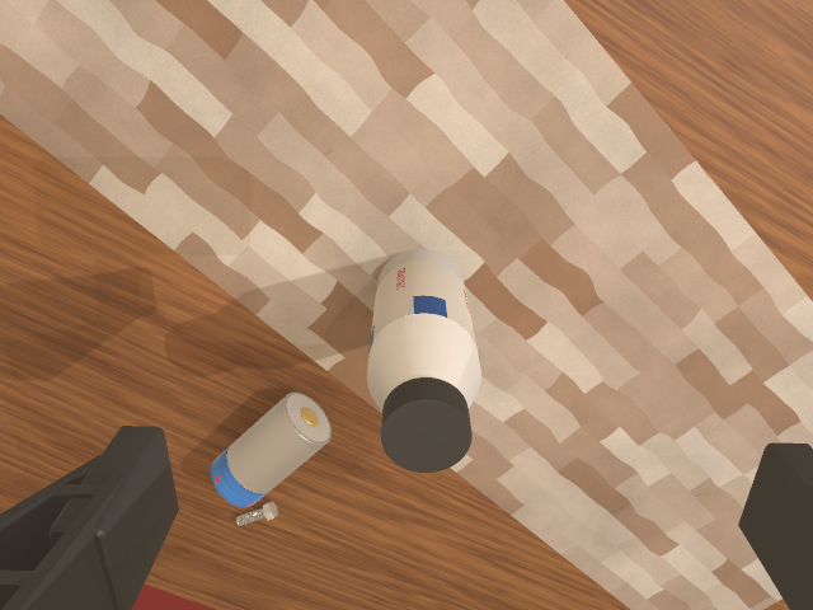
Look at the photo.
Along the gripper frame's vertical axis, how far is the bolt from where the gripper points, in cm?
19.5 centimetres down.
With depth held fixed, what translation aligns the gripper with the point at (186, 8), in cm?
10.3 centimetres left, 7.5 centimetres up.
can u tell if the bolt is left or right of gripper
Left.
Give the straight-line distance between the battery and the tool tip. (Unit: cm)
Approx. 22.0 centimetres.
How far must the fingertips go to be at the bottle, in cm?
Approx. 10.4 centimetres.
